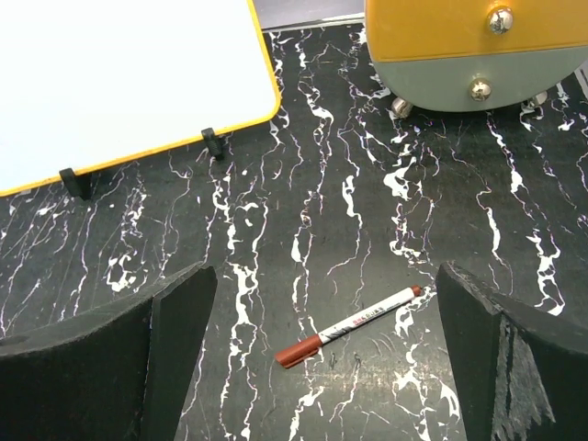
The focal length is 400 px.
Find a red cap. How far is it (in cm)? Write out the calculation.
Pixel: (301, 349)
Opposite edges: (278, 362), (321, 341)
Size in the image = √((321 − 278)² + (362 − 341)²) = 48 px
Actual size ≈ 4.1 cm
Depth = focal length × actual size / size in the image = 400 × 4.1 / 48 = 34.2 cm
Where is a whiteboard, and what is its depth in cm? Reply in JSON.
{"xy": [96, 80], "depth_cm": 41.1}
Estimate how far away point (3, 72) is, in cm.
39.5
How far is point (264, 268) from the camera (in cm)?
39.5
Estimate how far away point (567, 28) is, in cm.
35.5
